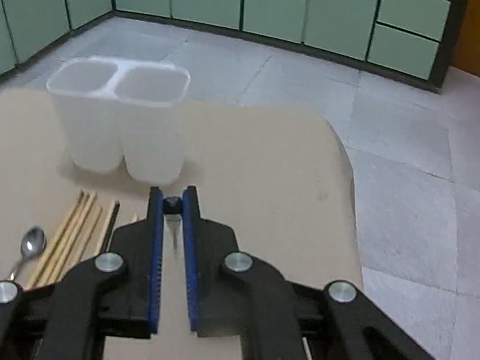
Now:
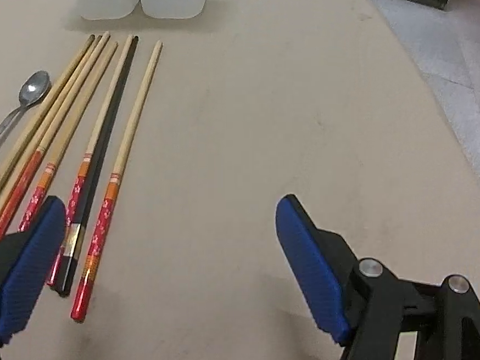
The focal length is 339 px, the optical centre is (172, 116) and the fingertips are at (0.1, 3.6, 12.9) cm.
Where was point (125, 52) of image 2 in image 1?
[107, 221]
